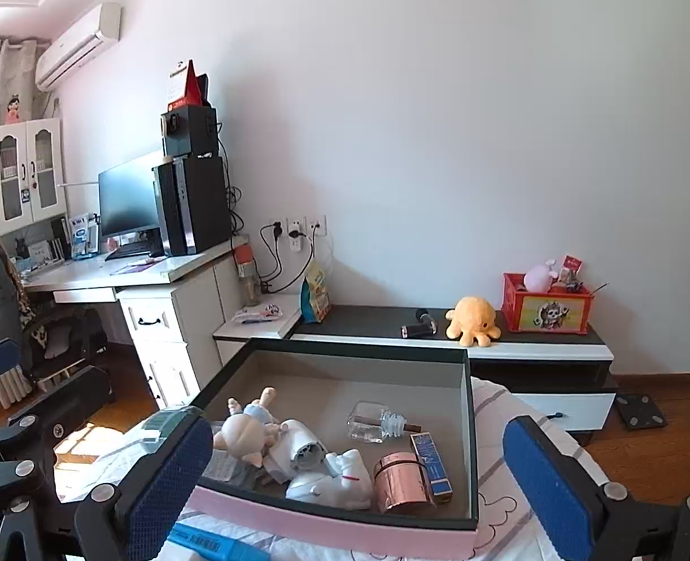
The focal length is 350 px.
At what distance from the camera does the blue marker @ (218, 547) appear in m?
Approximately 0.2 m
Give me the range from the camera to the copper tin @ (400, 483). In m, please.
Approximately 0.2 m
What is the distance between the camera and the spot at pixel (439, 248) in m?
Approximately 1.4 m
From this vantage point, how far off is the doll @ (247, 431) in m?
Approximately 0.3 m
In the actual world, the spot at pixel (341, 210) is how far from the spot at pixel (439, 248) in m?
Approximately 0.4 m
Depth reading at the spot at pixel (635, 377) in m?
Approximately 1.3 m
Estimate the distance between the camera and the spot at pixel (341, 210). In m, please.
Approximately 1.4 m
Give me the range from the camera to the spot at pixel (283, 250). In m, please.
Approximately 1.5 m
